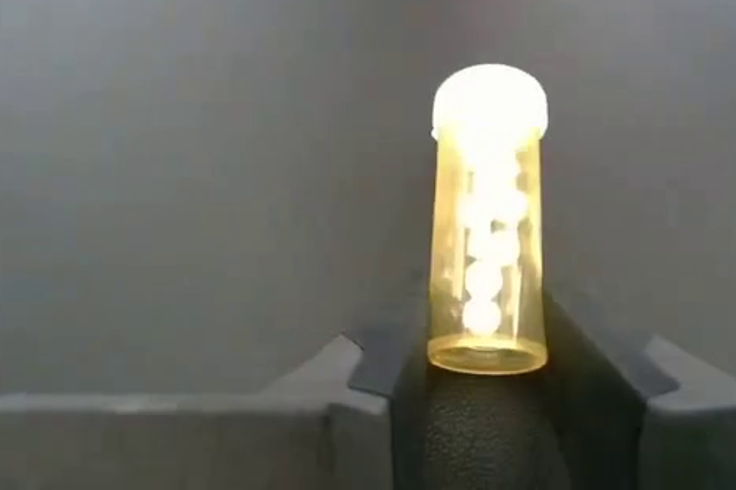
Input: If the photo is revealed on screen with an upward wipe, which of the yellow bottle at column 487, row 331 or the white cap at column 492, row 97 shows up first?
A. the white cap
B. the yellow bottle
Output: B. the yellow bottle
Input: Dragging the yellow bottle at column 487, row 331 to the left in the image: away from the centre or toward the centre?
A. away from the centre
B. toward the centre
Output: B. toward the centre
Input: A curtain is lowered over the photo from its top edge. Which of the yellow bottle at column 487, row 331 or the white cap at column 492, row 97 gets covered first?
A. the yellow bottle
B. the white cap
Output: B. the white cap
